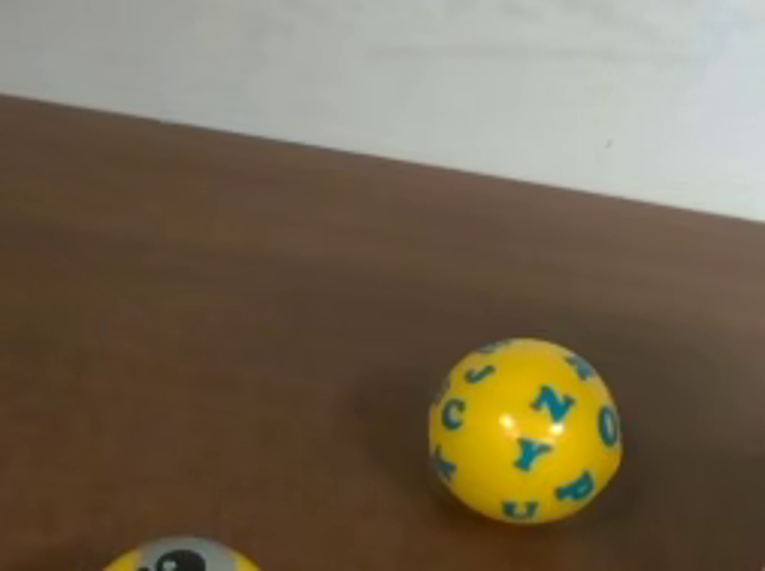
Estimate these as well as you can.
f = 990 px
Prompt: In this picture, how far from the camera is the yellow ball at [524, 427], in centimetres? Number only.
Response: 31.9

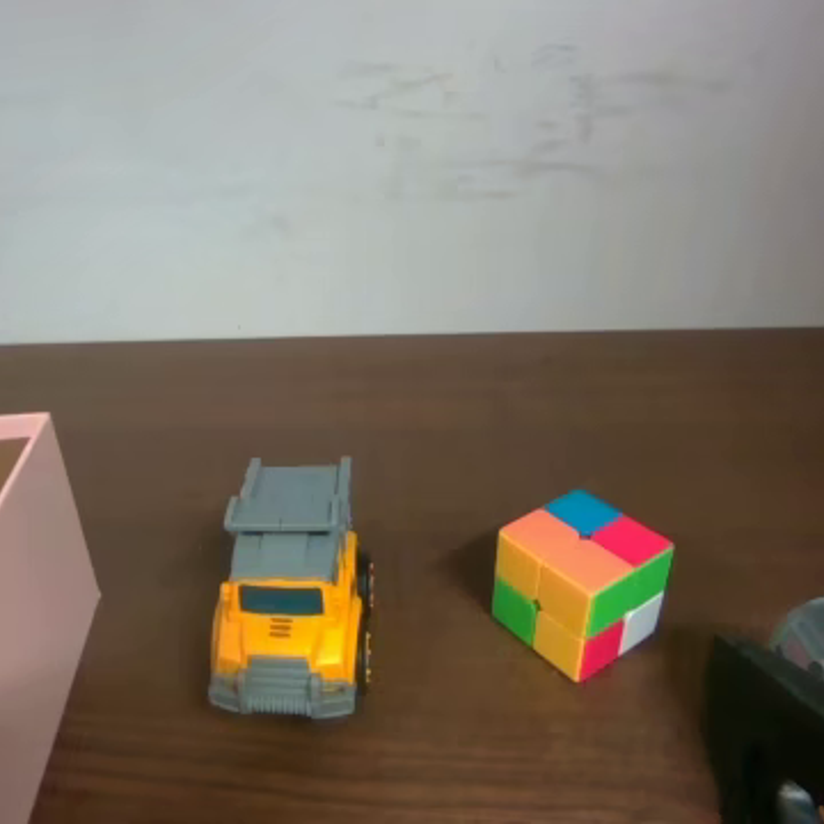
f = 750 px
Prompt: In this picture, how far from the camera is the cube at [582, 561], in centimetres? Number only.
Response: 29.1

